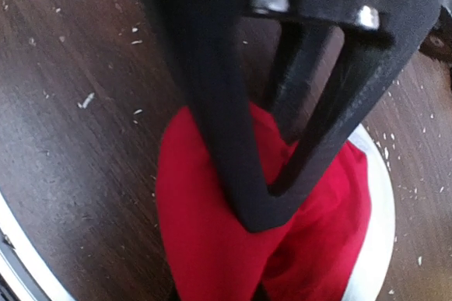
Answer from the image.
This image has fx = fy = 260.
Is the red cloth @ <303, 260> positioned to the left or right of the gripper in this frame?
right

